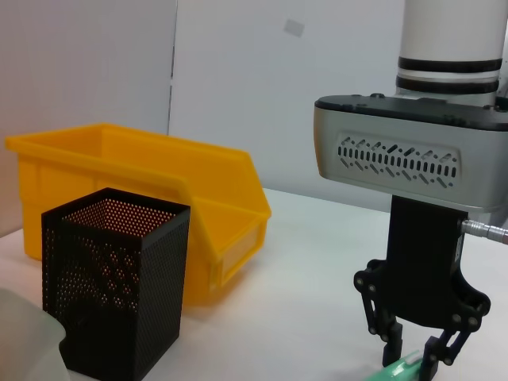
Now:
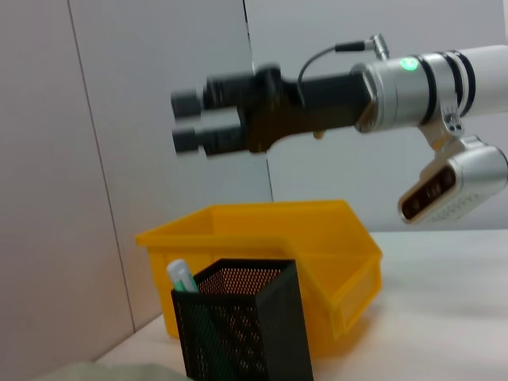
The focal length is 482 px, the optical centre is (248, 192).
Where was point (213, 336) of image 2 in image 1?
[85, 271]
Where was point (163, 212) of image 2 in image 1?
[45, 118]
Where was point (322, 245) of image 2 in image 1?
[215, 192]
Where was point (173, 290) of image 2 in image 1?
[44, 214]
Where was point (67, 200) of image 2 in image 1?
out of view
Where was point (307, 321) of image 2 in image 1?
[186, 268]
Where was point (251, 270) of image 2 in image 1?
[139, 206]
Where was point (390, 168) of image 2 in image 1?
[292, 128]
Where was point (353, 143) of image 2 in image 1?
[263, 94]
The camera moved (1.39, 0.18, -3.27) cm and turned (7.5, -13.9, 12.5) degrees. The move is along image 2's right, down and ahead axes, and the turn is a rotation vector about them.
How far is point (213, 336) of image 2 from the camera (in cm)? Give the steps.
Match in image 1: (85, 271)
Lens distortion: small
Corrected for the turn = (85, 271) rotated by (-7.5, 13.9, -12.5) degrees = (231, 353)
Shift in x = 231 - 213 = 18 px
Pixels from centre = 231 - 248 = -17 px
Depth = (focal length * move right - pixels from centre * move ahead) / shift = (482 * 1.39 - (-17) * (-3.27)) / 18 = (669.98 - 55.59) / 18 = 614.39 / 18 = 34.1 cm
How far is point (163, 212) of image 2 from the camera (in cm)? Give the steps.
Match in image 1: (45, 118)
Lens distortion: small
Corrected for the turn = (45, 118) rotated by (-7.5, 13.9, -12.5) degrees = (169, 214)
Shift in x = 169 - 163 = 6 px, too small to triangulate
Depth by eye ~ 63.1 cm
